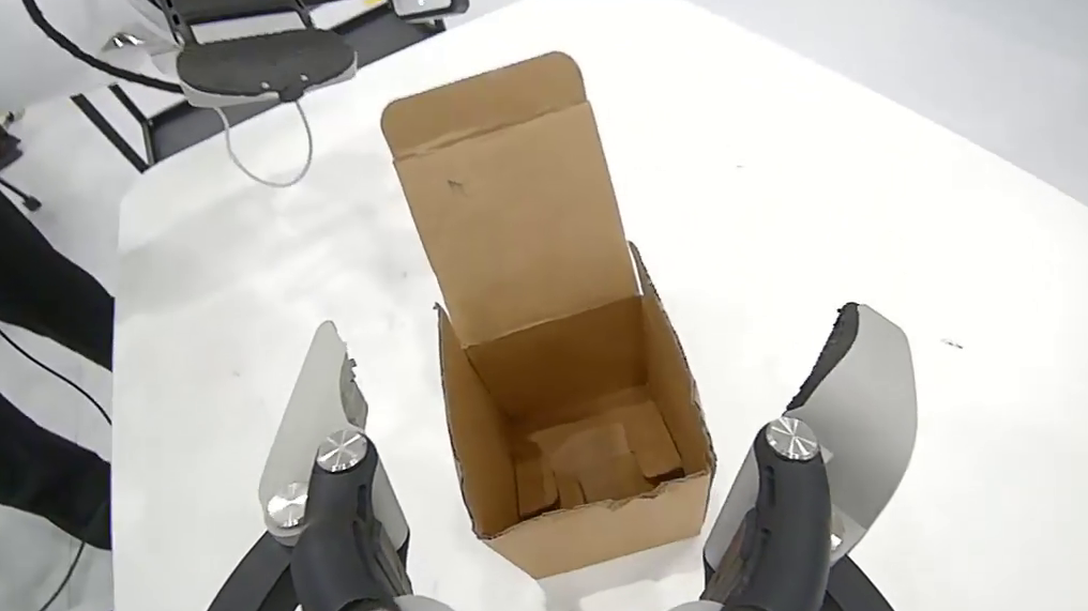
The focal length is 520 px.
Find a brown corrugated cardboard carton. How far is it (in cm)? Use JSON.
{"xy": [582, 446], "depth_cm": 26.9}
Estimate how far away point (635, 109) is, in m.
0.432
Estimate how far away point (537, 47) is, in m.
0.526
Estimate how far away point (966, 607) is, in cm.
20.2
